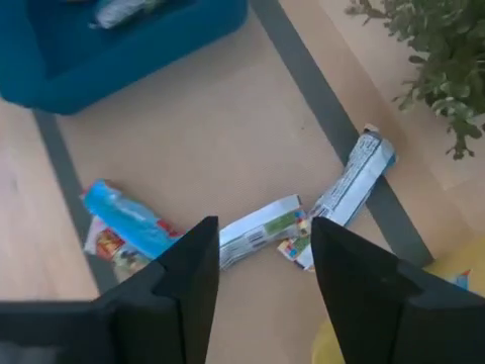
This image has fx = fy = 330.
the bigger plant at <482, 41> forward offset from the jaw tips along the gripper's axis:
6cm
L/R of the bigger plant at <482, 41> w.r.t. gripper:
right
